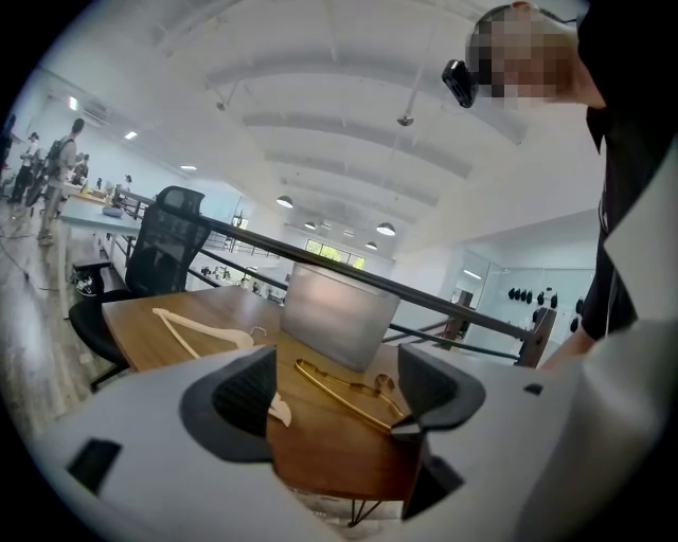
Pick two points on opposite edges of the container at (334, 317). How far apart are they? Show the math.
Physical size: about 31.7 cm
Edge pixels: (286, 297), (383, 336)
Size in the image = sqrt((383 - 286)^2 + (336 - 297)^2) = 105 px
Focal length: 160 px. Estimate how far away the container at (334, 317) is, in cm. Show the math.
Distance from the camera = focal length * physical size / size in the image = 160 * 31.7 / 105 = 48.3 cm
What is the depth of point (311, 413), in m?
0.242
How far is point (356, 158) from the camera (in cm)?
357.6
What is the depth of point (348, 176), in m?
4.226
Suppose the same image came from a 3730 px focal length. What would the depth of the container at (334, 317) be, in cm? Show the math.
Distance from the camera = focal length * physical size / size in the image = 3730 * 31.7 / 105 = 1126.1 cm
